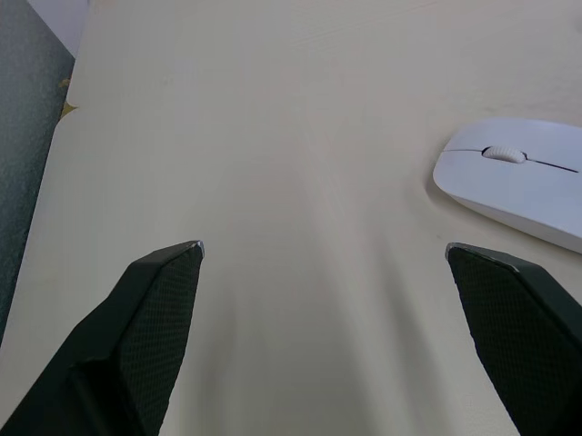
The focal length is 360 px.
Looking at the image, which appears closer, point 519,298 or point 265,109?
point 519,298

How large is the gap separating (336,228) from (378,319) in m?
0.05

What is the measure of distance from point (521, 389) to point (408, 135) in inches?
6.48

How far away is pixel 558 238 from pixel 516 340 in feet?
0.34

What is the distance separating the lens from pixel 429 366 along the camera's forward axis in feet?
0.47

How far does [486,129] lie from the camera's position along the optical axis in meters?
0.19

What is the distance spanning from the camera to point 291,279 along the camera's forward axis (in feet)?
0.58

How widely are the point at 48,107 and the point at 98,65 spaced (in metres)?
0.06

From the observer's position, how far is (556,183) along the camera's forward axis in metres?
0.16

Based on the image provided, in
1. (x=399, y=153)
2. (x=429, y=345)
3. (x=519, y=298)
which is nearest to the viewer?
(x=519, y=298)

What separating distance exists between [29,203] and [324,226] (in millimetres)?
241

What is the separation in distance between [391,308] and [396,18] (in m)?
0.23

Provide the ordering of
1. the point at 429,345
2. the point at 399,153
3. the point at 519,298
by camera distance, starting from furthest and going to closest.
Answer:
the point at 399,153, the point at 429,345, the point at 519,298

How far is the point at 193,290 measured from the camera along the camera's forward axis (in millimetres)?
95

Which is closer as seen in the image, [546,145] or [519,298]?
[519,298]

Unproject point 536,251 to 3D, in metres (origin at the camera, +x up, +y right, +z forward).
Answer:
(-0.015, 0.108, 0.158)

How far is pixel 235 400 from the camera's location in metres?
0.15

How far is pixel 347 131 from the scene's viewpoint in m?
0.23

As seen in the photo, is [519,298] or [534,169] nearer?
[519,298]

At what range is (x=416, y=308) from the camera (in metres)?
0.16

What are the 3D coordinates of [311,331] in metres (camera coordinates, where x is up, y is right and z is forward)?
(-0.051, 0.009, 0.162)

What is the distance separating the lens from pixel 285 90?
0.26 metres

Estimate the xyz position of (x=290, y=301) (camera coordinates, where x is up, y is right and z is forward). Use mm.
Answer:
(-40, -1, 172)
